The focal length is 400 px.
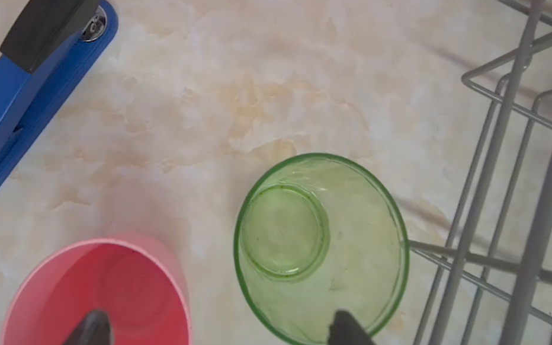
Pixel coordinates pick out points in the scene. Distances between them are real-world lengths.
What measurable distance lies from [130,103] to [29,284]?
13.8 centimetres

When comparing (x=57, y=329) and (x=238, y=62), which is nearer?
(x=57, y=329)

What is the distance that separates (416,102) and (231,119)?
139 millimetres

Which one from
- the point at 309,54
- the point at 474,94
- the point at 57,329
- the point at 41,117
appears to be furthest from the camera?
the point at 474,94

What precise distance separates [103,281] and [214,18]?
18.9 centimetres

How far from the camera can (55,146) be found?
25.8 centimetres

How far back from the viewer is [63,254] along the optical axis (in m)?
0.171

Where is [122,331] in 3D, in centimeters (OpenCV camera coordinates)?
(-10.0, 9.4, 26.1)

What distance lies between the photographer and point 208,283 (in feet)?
0.904

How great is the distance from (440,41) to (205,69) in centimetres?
18.2

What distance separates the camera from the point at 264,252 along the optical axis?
0.932 feet

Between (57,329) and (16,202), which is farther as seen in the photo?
(16,202)

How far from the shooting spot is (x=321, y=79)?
297 mm

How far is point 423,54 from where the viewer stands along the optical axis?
1.029 feet

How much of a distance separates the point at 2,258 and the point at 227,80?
18.9 cm

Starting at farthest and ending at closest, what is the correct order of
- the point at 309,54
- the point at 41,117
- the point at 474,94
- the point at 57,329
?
the point at 474,94 → the point at 309,54 → the point at 41,117 → the point at 57,329

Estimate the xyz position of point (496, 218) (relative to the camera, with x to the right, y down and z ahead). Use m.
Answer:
(0.151, 0.026, 0.315)

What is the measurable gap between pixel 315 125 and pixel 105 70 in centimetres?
15.8

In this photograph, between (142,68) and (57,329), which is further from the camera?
(142,68)

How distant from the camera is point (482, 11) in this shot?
324 millimetres

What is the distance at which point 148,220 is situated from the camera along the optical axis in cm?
26.9

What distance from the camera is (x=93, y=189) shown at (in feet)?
0.861

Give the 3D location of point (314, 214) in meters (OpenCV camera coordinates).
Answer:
(0.024, 0.025, 0.291)
